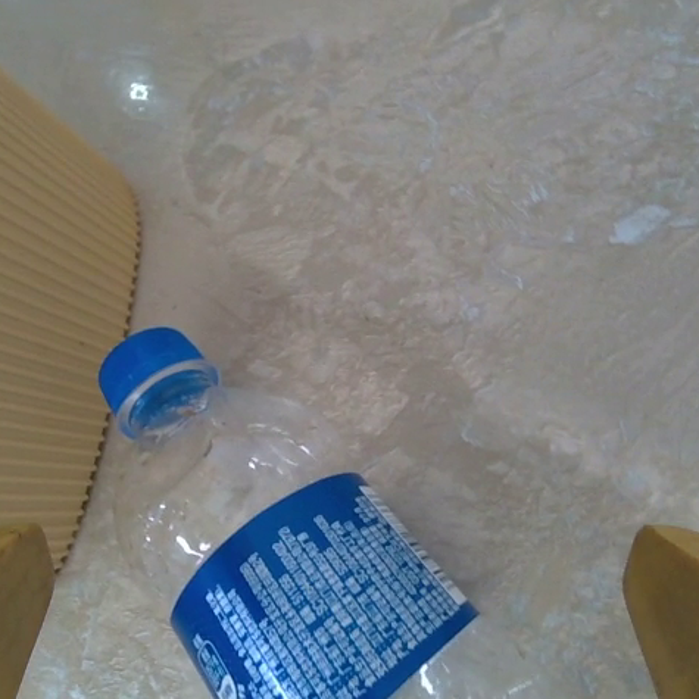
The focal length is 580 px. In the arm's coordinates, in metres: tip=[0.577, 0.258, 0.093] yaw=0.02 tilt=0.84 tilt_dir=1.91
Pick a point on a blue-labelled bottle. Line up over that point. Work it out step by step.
Blue-labelled bottle: pixel (296, 589)
Spot straight below the gripper: (386, 547)
Error right in the image ≈ -0.014 m
Error up in the image ≈ -0.008 m
Image right, in the arm's axes = (cos(yaw), sin(yaw)) = (cos(0.02), sin(0.02)) = (1.000, 0.020)
Image up, in the arm's axes = (-sin(yaw), cos(yaw)) = (-0.020, 1.000)
Move = error right · image right + error up · image up = -0.014 · (1.000, 0.020) + (-0.008) · (-0.020, 1.000) = (-0.014, -0.008) m
Goal = tip + move = (0.577, 0.258) + (-0.014, -0.008) = (0.563, 0.250) m
Length of the move = √((-0.014)² + (-0.008)²) = 0.016 m
Already lined up (within 0.02 m)? 0.016 < 0.02, so yes
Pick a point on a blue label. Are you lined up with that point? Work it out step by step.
Blue label: pixel (323, 604)
Spot straight below the gripper: (386, 547)
Error right in the image ≈ -0.009 m
Error up in the image ≈ -0.010 m
Image right, in the arm's axes = (cos(yaw), sin(yaw)) = (cos(0.02), sin(0.02)) = (1.000, 0.020)
Image up, in the arm's axes = (-sin(yaw), cos(yaw)) = (-0.020, 1.000)
Move = error right · image right + error up · image up = -0.009 · (1.000, 0.020) + (-0.010) · (-0.020, 1.000) = (-0.009, -0.010) m
Goal = tip + move = (0.577, 0.258) + (-0.009, -0.010) = (0.568, 0.248) m
Length of the move = √((-0.009)² + (-0.010)²) = 0.013 m
Lined up (within 0.02 m)? 0.013 < 0.02, so yes
